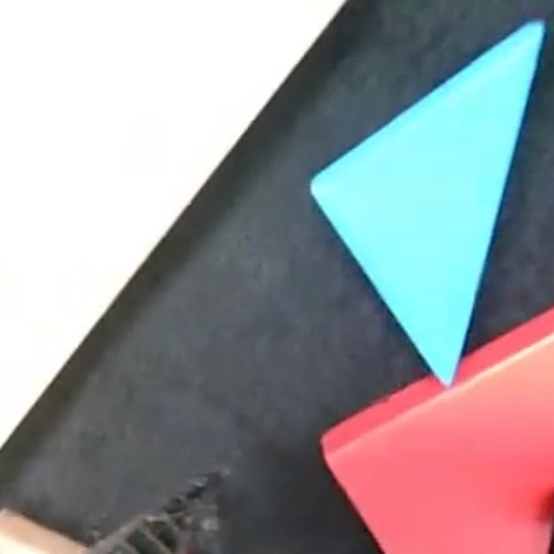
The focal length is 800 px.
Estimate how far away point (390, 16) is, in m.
0.105
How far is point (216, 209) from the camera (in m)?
0.114
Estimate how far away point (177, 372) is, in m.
0.124
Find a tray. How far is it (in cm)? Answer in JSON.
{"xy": [4, 211], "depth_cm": 10.8}
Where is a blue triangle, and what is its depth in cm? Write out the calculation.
Location: (438, 193)
Edges: (334, 161), (500, 204)
Apparent size = sqrt((500 - 334)^2 + (204 - 161)^2) = 171 px
Real size: about 2.3 cm
Depth = focal length * real size / apparent size = 800 * 2.3 / 171 = 10.8 cm
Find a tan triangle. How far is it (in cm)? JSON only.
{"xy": [27, 551], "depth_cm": 12.8}
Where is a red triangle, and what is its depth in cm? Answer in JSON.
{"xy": [542, 422], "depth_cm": 12.1}
